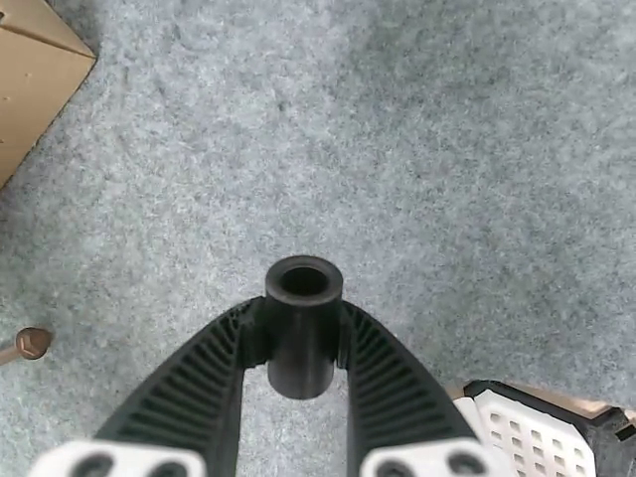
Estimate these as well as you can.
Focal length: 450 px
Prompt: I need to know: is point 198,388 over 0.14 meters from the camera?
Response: No.

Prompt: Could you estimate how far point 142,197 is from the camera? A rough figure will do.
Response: I'd say 0.27 meters.

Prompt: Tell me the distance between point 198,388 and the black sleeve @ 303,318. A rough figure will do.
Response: About 0.03 meters, straight-line.

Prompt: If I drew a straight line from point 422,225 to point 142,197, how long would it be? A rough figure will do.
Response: 0.16 meters

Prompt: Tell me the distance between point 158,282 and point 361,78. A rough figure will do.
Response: Looks like 0.17 meters.

